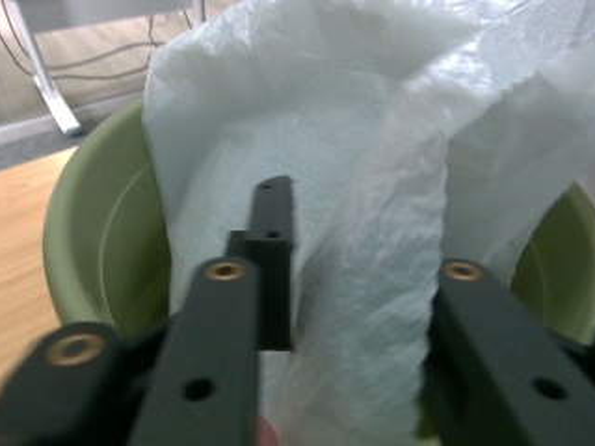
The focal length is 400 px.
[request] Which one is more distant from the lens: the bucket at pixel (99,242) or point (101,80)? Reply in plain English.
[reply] The more distant is point (101,80).
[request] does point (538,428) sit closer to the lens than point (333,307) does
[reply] Yes
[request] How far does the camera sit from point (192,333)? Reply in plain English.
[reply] The camera is 0.061 m from point (192,333).
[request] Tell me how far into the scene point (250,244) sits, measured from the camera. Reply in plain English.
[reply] It's roughly 0.083 m from the lens.
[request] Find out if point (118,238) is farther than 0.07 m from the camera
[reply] Yes
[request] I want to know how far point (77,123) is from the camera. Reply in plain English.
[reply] The camera is 1.529 m from point (77,123).
